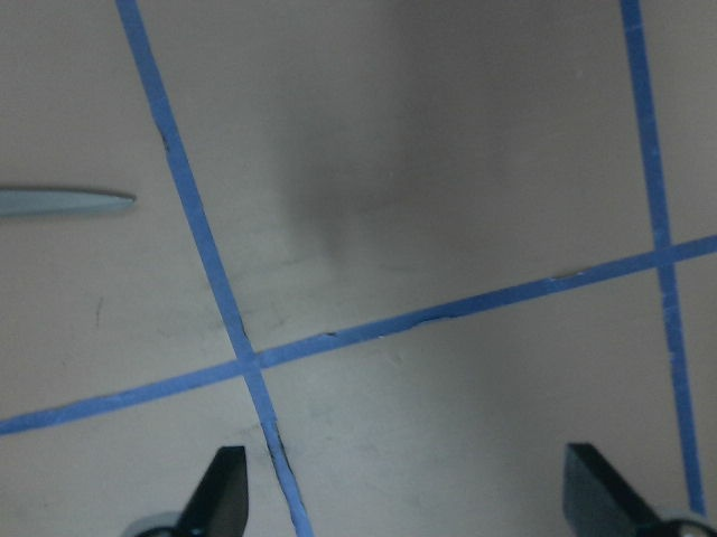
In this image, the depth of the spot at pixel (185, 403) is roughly 301 millimetres.
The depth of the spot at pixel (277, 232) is 280 millimetres.
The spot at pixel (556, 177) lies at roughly 277 millimetres from the camera.
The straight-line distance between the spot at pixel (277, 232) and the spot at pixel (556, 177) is 152 millimetres.
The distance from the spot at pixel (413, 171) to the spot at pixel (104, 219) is 167 millimetres.
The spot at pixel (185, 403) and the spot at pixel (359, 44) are 221 millimetres apart.
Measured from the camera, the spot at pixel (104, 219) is 277 millimetres away.
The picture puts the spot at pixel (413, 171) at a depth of 275 millimetres.
